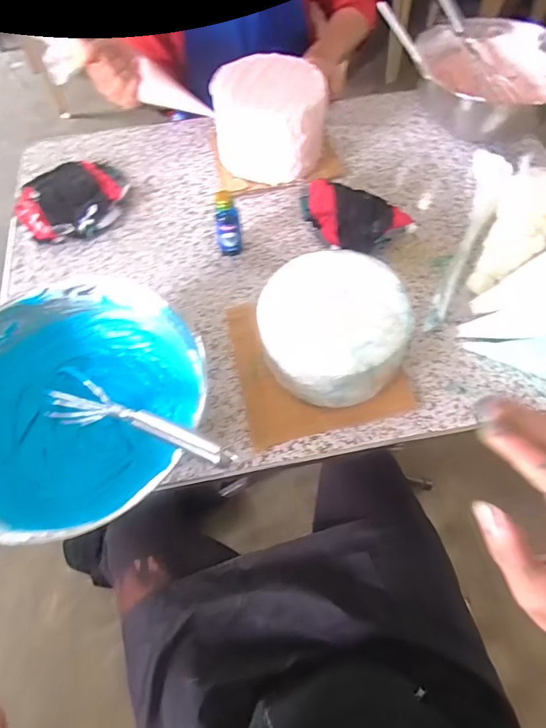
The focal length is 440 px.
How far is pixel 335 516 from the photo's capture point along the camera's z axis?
62.6cm

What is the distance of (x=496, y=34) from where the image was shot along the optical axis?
26.77 inches

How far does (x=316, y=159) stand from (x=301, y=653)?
2.128 ft

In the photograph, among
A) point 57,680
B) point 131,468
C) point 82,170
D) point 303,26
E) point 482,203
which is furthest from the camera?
point 57,680

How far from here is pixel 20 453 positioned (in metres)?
0.420

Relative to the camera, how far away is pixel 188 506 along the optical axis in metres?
0.950

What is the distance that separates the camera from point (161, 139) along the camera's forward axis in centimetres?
68.7

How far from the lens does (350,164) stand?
649 millimetres

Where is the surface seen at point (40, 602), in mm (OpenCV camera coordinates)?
(-507, 520, 950)

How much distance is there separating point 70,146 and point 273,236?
14.78 inches

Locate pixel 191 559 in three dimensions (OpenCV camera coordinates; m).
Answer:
(-0.147, 0.354, 0.786)

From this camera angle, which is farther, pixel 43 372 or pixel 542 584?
pixel 43 372

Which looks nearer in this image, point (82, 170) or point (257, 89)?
point (257, 89)

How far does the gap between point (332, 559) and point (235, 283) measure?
1.204 feet

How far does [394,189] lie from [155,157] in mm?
363

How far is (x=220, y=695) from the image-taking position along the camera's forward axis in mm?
480

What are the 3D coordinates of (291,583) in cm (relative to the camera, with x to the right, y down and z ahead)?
(2.2, 27.2, 53.9)

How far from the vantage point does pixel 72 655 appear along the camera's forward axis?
921 mm

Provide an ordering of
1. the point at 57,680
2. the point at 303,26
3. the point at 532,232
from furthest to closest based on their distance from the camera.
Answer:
the point at 57,680 > the point at 303,26 > the point at 532,232

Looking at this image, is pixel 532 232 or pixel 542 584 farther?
pixel 532 232

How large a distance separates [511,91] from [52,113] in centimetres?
182.3

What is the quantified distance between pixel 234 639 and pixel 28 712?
26.63 inches

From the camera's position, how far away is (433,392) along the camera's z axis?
47.2 cm
